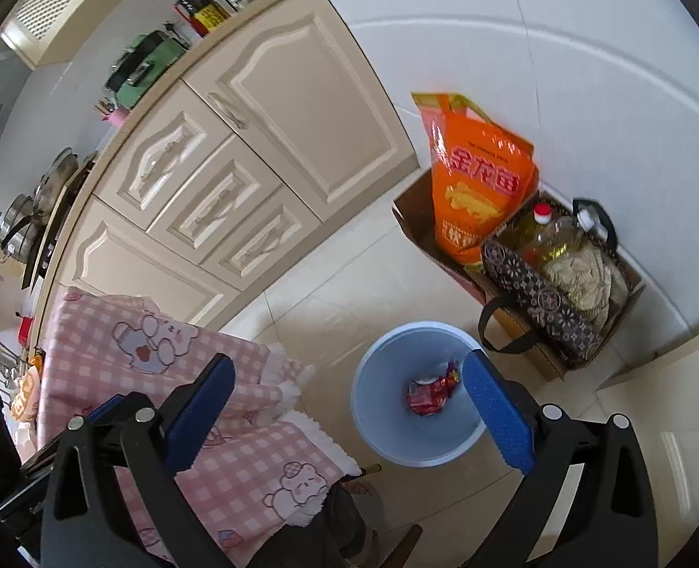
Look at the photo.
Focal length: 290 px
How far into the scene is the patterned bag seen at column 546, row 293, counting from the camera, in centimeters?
Looks like 36 cm.

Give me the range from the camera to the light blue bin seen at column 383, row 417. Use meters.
Roughly 0.53 m.

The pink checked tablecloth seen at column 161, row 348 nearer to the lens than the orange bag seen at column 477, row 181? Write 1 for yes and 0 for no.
1

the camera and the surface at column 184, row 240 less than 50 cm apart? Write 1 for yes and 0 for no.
0

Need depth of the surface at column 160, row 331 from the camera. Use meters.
About 0.31 m.

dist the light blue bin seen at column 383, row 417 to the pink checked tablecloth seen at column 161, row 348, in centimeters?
That's roughly 43 cm.

